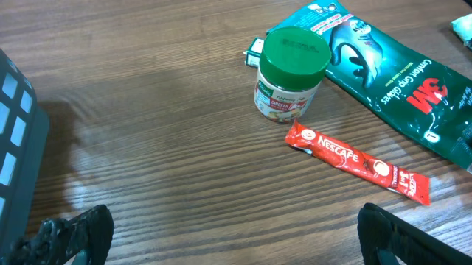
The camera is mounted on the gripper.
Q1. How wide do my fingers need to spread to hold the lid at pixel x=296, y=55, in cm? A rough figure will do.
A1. 6 cm.

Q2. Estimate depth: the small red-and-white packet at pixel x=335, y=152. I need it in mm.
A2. 253 mm.

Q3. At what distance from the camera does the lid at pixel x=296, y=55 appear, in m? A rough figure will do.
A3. 0.22 m.

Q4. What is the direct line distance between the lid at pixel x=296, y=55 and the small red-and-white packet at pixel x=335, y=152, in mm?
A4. 109 mm.

